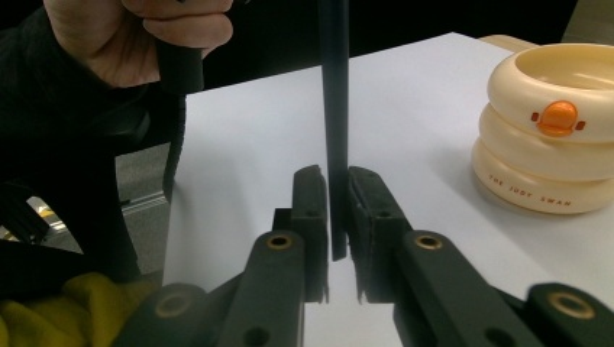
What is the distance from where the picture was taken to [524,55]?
23.2 centimetres

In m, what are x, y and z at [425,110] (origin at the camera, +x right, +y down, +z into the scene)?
(0.142, -0.075, 0.378)

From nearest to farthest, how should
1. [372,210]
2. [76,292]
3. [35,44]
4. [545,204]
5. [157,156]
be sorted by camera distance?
[372,210] → [35,44] → [545,204] → [76,292] → [157,156]

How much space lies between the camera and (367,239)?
7.8cm

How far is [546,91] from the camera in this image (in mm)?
191

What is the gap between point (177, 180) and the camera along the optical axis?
0.342 m

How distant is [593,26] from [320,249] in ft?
5.778

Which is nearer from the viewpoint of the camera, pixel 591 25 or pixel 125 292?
pixel 125 292

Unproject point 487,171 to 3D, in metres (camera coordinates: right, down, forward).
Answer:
(0.145, -0.001, 0.252)

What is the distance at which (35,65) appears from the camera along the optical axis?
211mm

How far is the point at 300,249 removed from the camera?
6.8 cm

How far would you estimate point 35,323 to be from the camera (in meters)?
0.273

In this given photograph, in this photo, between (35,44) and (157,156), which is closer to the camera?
(35,44)

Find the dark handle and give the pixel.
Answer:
[333, 93]

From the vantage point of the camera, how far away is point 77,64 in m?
0.199

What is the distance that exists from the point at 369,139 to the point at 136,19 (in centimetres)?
24.3

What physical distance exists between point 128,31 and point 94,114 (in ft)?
0.308

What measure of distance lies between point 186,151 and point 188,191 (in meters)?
0.083
